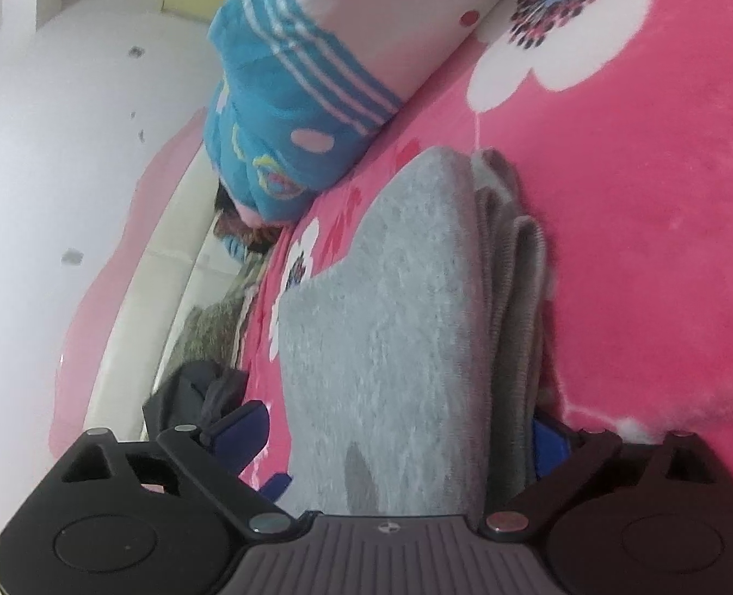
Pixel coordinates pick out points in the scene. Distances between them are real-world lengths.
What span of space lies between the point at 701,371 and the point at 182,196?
1.622 meters

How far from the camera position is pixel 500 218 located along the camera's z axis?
0.544 ft

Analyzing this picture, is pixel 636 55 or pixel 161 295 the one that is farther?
pixel 161 295

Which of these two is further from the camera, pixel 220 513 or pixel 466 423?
pixel 466 423

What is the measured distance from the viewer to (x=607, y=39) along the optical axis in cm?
16.3

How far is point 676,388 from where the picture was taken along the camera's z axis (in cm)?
9.0

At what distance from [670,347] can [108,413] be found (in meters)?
1.366

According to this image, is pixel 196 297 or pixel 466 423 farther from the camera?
pixel 196 297

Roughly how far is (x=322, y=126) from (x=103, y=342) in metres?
1.147

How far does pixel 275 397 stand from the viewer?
0.558m

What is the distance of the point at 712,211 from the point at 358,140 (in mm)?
474

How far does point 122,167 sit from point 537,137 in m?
1.754

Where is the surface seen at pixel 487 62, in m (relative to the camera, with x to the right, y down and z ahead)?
(0.105, -0.213, 0.308)

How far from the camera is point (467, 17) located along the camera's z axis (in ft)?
1.011

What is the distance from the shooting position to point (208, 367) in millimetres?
924

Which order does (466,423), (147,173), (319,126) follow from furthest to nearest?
(147,173) > (319,126) > (466,423)

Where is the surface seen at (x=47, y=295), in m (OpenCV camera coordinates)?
(-1.175, -0.020, 1.142)

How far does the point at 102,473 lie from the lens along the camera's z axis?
0.068 meters

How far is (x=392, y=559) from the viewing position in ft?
0.153

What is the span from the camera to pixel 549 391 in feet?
0.460

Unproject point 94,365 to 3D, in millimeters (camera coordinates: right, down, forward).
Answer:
(-920, 219, 1125)

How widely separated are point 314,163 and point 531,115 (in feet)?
1.403

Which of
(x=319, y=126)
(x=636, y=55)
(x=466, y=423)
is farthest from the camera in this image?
(x=319, y=126)
